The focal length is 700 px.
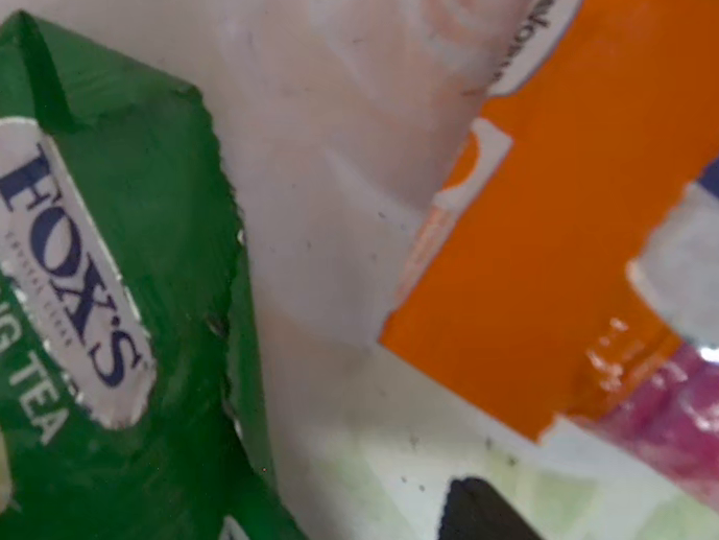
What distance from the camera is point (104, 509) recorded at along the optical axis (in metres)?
0.10

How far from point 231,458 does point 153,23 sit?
0.209ft

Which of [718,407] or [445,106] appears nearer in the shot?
[718,407]

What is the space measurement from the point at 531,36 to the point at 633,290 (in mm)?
37

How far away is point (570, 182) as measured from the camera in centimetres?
9.8

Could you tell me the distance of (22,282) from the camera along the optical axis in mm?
92

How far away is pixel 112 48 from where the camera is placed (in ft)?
0.34

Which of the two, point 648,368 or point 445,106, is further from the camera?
point 445,106

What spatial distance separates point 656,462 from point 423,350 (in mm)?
32

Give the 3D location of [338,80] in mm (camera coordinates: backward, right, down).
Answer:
(-112, -4, -28)

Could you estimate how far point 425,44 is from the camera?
0.11 m

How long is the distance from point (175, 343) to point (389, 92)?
0.164 ft

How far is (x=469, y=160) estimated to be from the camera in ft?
0.34

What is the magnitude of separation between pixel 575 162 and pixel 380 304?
0.04 metres

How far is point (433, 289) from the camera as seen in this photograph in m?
0.10

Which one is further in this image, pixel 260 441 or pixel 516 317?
pixel 260 441

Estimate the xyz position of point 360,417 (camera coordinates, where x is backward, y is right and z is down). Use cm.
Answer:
(-12.8, -0.1, 2.2)

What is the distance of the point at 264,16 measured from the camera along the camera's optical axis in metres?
0.11

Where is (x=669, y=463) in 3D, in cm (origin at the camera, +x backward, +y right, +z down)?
(-10.4, 3.6, 2.1)

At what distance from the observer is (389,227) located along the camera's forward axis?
0.395ft
